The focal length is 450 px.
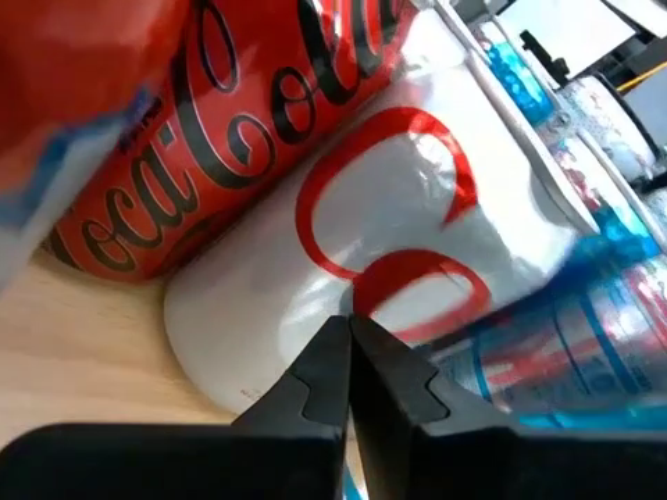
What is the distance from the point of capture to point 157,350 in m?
0.145

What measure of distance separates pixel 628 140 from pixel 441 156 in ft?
0.559

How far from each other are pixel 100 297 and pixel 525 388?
0.131 m

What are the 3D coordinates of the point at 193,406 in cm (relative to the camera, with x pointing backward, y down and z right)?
(-14.5, 5.2, -4.6)

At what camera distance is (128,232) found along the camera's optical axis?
0.407 ft

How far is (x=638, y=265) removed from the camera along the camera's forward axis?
13.1 cm

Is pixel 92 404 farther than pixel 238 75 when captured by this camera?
Yes

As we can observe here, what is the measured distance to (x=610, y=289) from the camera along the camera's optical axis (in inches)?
5.02

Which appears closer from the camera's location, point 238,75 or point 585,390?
point 238,75

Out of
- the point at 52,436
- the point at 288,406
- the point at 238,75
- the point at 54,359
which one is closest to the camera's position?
the point at 52,436

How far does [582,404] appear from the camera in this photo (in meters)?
0.120

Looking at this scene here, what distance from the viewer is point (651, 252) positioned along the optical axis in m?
0.135

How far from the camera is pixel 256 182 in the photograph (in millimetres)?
116

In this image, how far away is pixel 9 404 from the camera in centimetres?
10.5

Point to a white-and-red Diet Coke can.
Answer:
[409, 236]

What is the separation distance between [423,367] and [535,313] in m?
0.077

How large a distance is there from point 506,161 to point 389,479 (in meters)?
0.064

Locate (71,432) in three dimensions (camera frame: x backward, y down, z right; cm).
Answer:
(-3.4, 1.4, -2.1)
